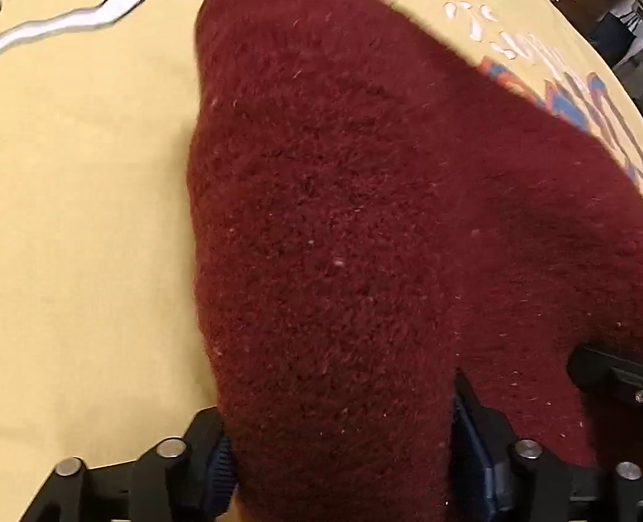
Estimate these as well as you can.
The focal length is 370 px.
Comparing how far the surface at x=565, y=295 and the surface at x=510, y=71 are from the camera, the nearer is the surface at x=565, y=295.
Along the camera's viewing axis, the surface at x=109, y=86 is 18.1 cm out.
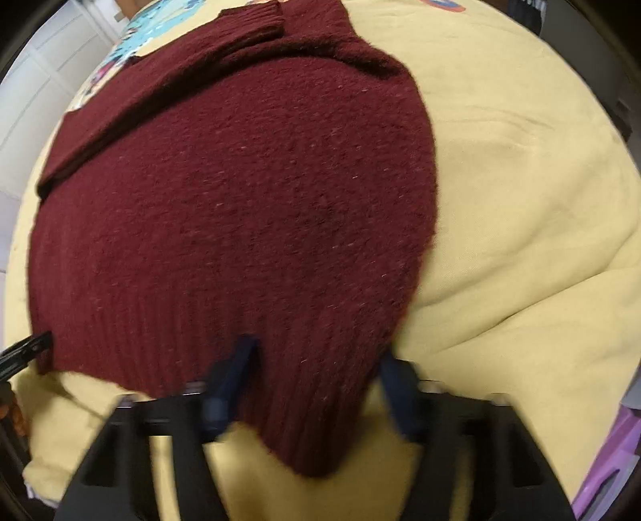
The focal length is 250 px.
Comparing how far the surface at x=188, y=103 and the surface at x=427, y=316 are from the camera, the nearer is the surface at x=427, y=316.
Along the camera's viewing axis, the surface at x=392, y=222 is 9.8 cm out.
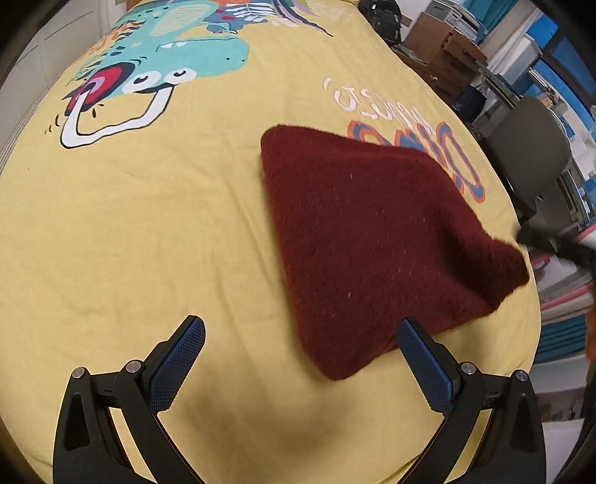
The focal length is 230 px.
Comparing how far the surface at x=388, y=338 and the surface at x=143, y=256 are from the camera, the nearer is the surface at x=388, y=338.
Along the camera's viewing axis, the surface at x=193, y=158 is 23.5 cm out.
